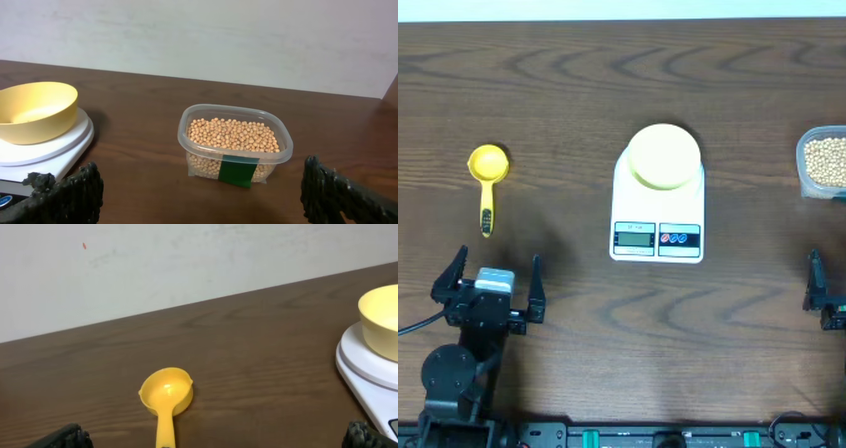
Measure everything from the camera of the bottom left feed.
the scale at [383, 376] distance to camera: 0.264 m.
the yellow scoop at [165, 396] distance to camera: 0.346 m.
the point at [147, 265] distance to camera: 0.574 m.
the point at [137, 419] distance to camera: 0.338 m.
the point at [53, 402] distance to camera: 0.406 m.
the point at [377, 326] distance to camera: 0.260 m.
